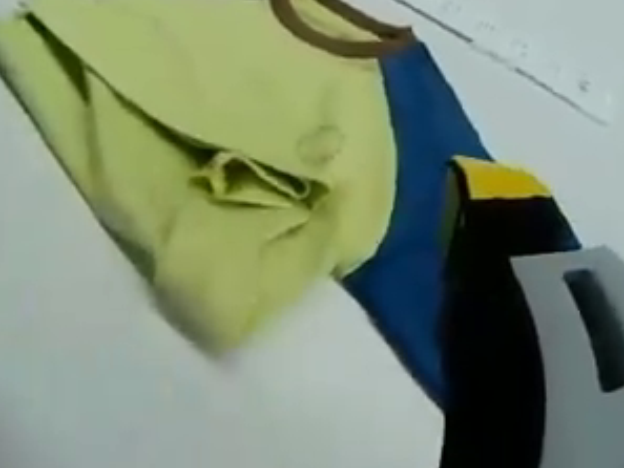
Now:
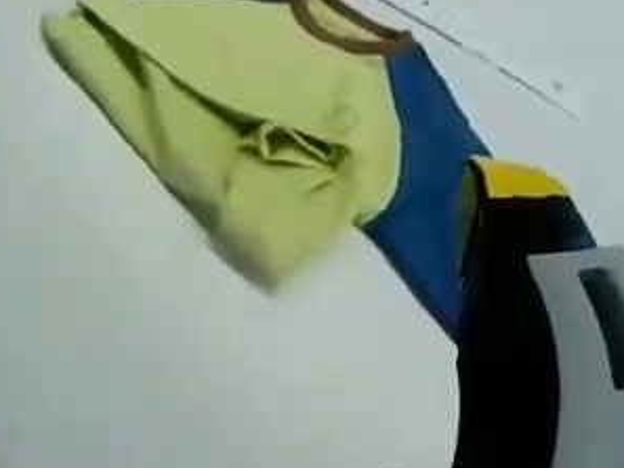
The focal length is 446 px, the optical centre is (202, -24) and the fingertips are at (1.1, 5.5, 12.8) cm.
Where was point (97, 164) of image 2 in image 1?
[27, 196]
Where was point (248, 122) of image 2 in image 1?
[205, 149]
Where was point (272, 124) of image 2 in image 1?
[229, 154]
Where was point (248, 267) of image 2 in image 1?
[192, 330]
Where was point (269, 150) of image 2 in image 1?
[225, 187]
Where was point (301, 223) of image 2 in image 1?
[261, 278]
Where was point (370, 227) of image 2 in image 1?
[352, 280]
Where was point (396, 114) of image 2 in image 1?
[391, 130]
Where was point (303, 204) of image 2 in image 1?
[265, 255]
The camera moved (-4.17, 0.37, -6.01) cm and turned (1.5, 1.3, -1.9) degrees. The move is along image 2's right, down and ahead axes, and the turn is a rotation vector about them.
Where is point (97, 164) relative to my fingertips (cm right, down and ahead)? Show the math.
Same point in image 1: (27, 196)
Lens distortion: too large to triangulate
Depth by eye ≈ 28.3 cm
Right of the camera ≈ -7.2 cm
Down from the camera ≈ 13.0 cm
From the fingertips = (right, down, depth) - fingertips = (-7.2, 13.0, 28.3) - (1.1, 5.5, 12.8) = (-8.3, 7.5, 15.5) cm
Between the fingers? no
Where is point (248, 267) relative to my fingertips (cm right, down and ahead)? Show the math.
Same point in image 1: (192, 330)
Lens distortion: too large to triangulate
Depth by eye ≈ 22.4 cm
Right of the camera ≈ 2.8 cm
Down from the camera ≈ 17.4 cm
From the fingertips = (right, down, depth) - fingertips = (2.8, 17.4, 22.4) - (1.1, 5.5, 12.8) = (1.7, 11.9, 9.6) cm
Between the fingers? no
